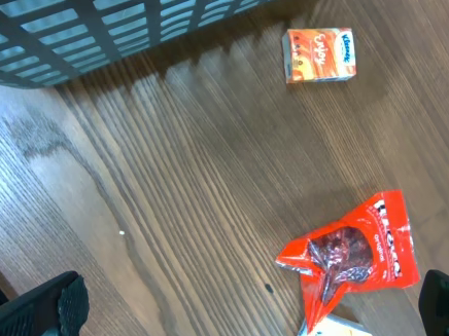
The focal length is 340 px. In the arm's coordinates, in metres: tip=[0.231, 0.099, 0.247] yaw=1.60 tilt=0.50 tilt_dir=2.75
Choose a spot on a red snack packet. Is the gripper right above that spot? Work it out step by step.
Red snack packet: pixel (351, 258)
Going straight down, the gripper lands at: (197, 203)
Error right in the picture ≈ 0.155 m
Error up in the picture ≈ -0.054 m
Picture right, in the arm's axes = (cos(yaw), sin(yaw)) = (cos(1.60), sin(1.60)) = (-0.029, 1.000)
Picture up, in the arm's axes = (-sin(yaw), cos(yaw)) = (-1.000, -0.029)
Move = error right × picture right + error up × picture up = 0.155 × (-0.029, 1.000) + (-0.054) × (-1.000, -0.029) = (0.050, 0.157) m
New position = tip + move = (0.231, 0.099) + (0.050, 0.157) = (0.281, 0.256) m
Distance to move = √(0.050² + 0.157²) = 0.165 m
Lined up (within 0.02 m)? 0.165 ≥ 0.02, so no
